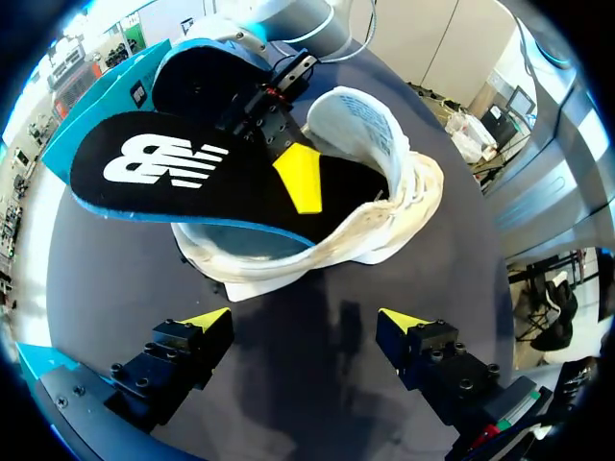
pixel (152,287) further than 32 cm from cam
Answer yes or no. no
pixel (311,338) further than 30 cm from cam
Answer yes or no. no
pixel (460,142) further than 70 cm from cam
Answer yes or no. yes
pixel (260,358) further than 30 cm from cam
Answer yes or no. no
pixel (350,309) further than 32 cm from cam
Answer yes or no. no
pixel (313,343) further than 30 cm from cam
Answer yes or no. no
